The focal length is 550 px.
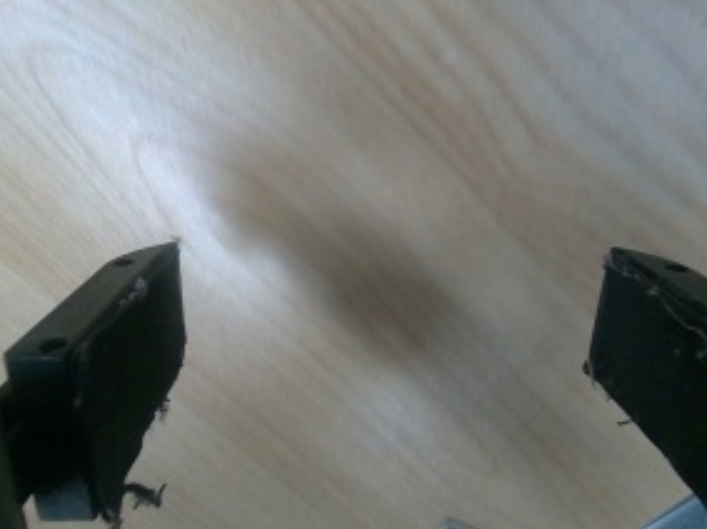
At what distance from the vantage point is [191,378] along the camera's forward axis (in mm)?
140

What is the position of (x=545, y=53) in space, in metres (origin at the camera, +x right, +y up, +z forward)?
(0.041, 0.045, 0.116)

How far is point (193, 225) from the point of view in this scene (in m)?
0.127

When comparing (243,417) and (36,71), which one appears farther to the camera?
(243,417)

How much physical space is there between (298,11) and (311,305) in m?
0.067

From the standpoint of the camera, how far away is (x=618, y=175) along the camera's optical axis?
0.409 ft

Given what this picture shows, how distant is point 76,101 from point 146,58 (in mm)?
19

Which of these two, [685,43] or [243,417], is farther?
[243,417]

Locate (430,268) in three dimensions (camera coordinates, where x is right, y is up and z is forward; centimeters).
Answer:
(1.8, -0.1, 13.1)

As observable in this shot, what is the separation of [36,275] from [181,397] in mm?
48

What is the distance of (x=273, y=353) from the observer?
13.8 cm

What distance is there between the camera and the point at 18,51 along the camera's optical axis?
114mm

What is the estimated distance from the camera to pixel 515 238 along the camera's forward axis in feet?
0.423

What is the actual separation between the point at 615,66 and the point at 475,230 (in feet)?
0.150

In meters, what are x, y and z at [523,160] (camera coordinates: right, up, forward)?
(0.038, 0.023, 0.123)

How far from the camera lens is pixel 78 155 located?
0.400 ft

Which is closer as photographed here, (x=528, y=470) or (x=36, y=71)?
(x=36, y=71)

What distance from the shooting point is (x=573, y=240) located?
0.424 ft

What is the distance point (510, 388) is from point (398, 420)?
30 mm

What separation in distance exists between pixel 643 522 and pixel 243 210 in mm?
140

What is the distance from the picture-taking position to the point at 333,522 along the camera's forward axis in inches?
6.12
